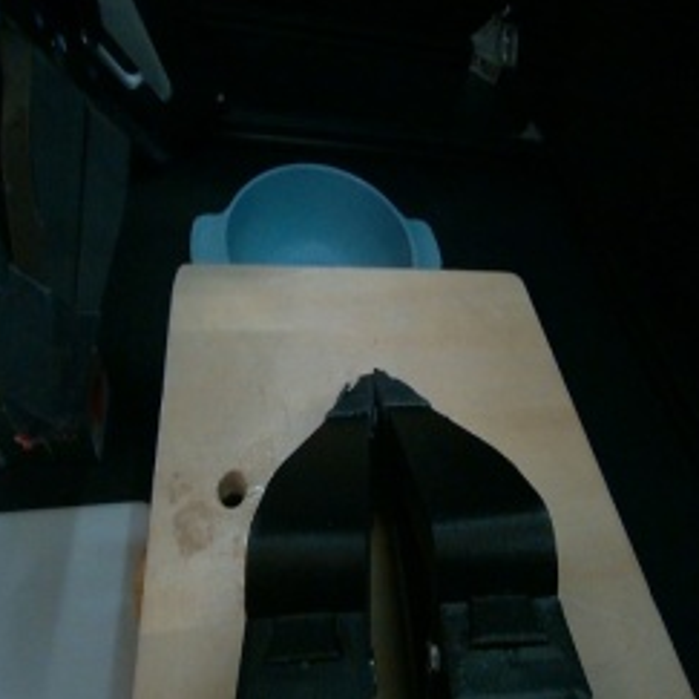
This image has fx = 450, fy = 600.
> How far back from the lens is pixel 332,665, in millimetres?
68mm.
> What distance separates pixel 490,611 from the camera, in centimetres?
7.2cm.
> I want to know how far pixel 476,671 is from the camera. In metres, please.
0.067m.
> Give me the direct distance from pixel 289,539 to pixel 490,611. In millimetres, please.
33mm.
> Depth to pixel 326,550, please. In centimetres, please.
7.3cm.
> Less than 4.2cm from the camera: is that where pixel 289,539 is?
No.
